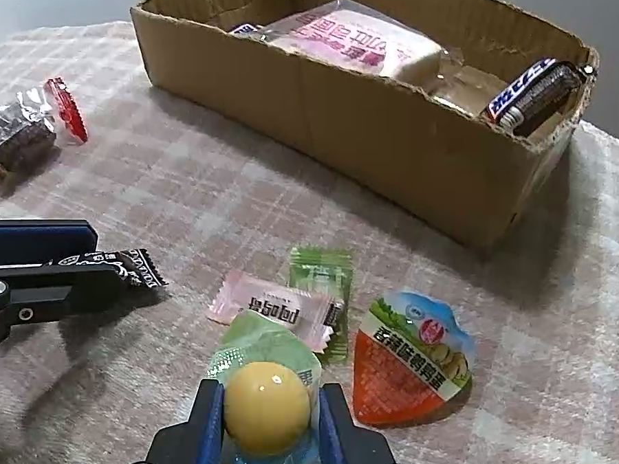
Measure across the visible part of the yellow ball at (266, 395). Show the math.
Physical span ≈ 2.7 cm
Endpoints: (266, 361), (266, 456)
Span in pixels = 456 − 361 = 95 px
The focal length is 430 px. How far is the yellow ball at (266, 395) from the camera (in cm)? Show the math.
Distance = focal length × physical span / span in pixels = 430 × 2.7 / 95 = 12.2 cm
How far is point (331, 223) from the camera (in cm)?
18.7
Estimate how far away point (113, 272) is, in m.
0.144
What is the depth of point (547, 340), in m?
0.145
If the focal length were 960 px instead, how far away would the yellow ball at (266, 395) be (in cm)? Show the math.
Distance = focal length × physical span / span in pixels = 960 × 2.7 / 95 = 27.3 cm
